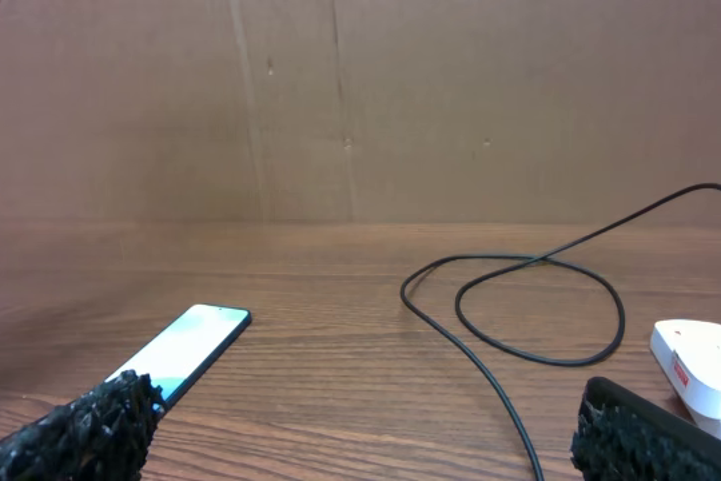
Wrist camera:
The straight-line distance between the gripper tips and the phone at (180,353) is 354 millimetres.
